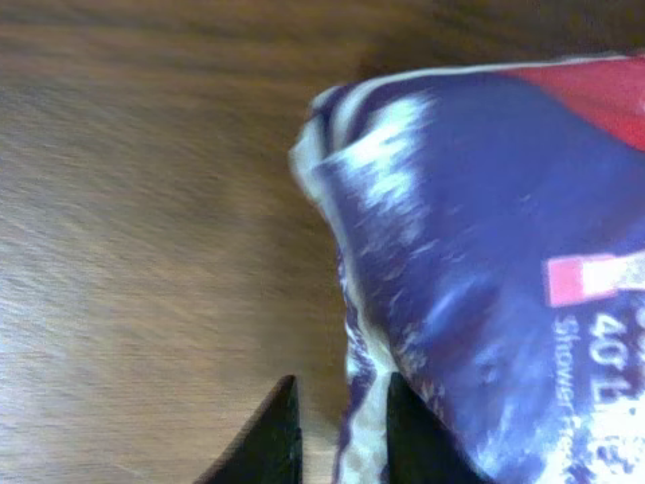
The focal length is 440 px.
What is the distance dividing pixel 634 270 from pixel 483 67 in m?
0.06

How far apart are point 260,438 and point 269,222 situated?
6.1 cm

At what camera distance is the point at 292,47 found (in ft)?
0.33

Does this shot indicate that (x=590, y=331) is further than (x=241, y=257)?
No

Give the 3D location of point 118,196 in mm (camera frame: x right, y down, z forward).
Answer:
(-51, -11, 112)

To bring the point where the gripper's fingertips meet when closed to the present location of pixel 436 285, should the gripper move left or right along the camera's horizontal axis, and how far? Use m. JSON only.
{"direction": "right", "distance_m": 0.017}

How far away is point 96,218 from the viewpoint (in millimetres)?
114

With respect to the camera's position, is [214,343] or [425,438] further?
[214,343]

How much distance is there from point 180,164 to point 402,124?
0.06 metres

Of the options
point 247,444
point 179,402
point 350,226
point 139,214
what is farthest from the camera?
point 179,402

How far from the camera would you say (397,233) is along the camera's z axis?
0.286 feet

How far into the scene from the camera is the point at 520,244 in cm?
8.4

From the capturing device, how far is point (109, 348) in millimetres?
130

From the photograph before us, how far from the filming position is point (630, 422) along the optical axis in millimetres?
80

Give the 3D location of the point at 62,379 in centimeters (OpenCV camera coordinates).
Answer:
(-7.7, 4.1, 13.3)

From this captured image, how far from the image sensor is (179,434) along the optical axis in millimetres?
146

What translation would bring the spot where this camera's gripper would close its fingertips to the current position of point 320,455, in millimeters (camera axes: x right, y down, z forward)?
(-6, 42, 60)

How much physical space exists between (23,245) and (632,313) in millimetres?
142

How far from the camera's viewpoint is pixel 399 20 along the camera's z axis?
0.10 metres

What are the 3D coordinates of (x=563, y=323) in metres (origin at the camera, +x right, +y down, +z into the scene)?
(0.046, 0.016, 0.081)

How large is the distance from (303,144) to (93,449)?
0.399 feet

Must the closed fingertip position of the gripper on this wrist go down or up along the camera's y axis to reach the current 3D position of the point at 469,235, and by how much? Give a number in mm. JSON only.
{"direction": "up", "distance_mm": 35}

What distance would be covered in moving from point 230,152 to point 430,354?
0.07m

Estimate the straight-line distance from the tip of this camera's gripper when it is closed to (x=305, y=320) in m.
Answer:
0.04

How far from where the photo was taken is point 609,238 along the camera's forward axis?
0.272 feet

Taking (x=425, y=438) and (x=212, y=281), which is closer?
(x=425, y=438)

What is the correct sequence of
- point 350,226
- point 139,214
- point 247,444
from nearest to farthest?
point 247,444
point 350,226
point 139,214
